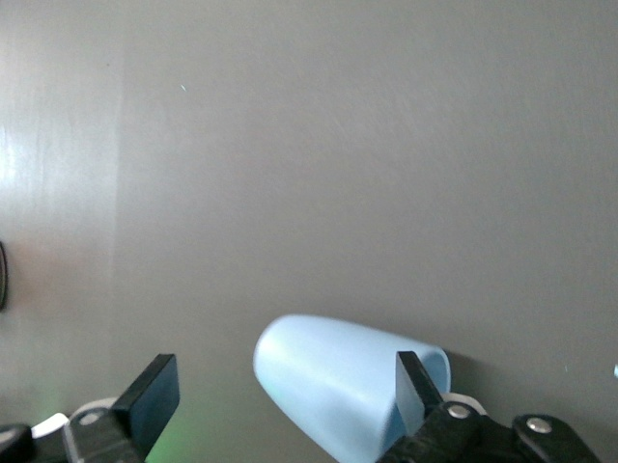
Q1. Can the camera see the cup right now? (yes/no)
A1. yes

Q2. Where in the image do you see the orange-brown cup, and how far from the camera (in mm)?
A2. I can't spot any orange-brown cup.

